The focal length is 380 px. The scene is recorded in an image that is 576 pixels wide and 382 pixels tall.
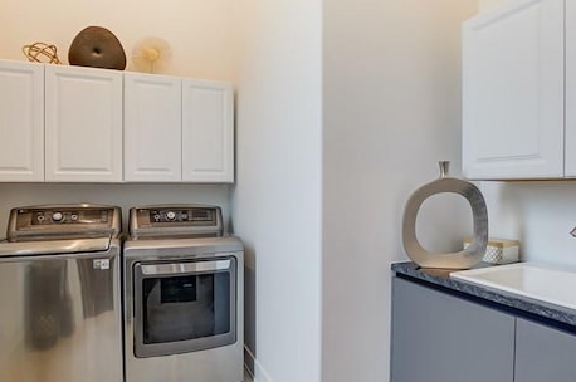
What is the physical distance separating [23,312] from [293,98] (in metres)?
1.69

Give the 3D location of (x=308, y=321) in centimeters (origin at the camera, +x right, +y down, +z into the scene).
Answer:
(9, 57, 165)

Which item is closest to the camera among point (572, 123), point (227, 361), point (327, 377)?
point (572, 123)

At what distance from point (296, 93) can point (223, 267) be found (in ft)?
3.65

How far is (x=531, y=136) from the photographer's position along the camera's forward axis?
1.45m

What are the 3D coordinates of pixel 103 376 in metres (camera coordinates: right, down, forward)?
(-0.98, 0.98, 2.01)

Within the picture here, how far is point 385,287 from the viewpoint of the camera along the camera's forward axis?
170 centimetres

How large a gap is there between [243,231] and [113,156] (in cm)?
100

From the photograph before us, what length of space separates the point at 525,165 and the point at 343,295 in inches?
35.4

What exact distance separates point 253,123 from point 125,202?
1176mm

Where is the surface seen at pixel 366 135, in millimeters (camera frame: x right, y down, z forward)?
(347, -246, 1652)

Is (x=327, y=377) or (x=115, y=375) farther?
(x=115, y=375)

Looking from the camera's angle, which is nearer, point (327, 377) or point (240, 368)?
point (327, 377)

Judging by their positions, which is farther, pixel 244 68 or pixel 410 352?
pixel 244 68

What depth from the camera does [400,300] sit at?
1.66 metres

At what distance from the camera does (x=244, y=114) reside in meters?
2.64

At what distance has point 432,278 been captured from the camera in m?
1.49

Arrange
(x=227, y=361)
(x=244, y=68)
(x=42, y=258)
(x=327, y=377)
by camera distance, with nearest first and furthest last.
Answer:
(x=327, y=377)
(x=42, y=258)
(x=227, y=361)
(x=244, y=68)

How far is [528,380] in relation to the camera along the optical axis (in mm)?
1138

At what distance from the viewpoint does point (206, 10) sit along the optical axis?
3.08m

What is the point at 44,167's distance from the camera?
7.76 ft

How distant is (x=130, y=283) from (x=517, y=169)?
1982mm

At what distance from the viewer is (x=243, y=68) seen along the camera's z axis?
2688 millimetres
